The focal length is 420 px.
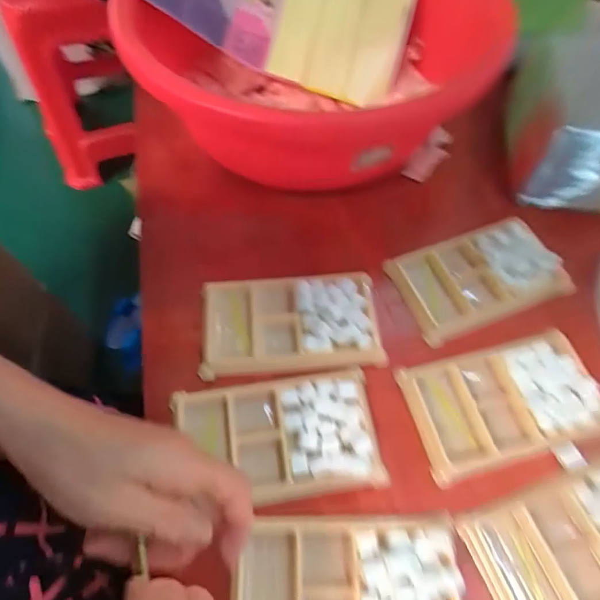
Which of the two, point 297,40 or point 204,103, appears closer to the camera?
point 204,103

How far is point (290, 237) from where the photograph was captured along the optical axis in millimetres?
385

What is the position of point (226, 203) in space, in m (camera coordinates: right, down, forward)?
(-0.069, -0.090, 0.391)

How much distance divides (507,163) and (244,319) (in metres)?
0.283

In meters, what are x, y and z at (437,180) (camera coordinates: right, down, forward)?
(0.130, -0.113, 0.394)

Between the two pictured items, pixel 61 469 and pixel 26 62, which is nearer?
pixel 61 469

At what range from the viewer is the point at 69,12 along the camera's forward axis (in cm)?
87.7

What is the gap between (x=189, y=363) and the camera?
315mm

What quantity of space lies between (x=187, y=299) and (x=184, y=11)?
0.839ft

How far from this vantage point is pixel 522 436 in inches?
11.27

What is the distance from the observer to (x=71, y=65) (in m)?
1.244

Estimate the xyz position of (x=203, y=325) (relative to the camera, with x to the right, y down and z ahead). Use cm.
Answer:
(-7.6, 2.0, 32.7)

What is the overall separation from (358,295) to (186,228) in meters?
0.172

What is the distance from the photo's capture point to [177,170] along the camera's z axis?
1.320 feet

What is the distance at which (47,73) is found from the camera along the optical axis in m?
1.051

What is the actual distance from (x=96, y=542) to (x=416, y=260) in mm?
294

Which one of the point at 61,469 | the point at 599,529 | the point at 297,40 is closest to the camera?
the point at 61,469

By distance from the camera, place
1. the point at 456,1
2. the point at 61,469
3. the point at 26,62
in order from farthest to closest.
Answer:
the point at 26,62 → the point at 456,1 → the point at 61,469

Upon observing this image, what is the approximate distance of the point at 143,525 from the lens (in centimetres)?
19.7

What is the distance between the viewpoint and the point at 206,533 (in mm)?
210

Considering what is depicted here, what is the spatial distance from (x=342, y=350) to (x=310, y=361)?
0.085 feet

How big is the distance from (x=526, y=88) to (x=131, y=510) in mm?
493

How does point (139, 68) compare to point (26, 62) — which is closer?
point (139, 68)
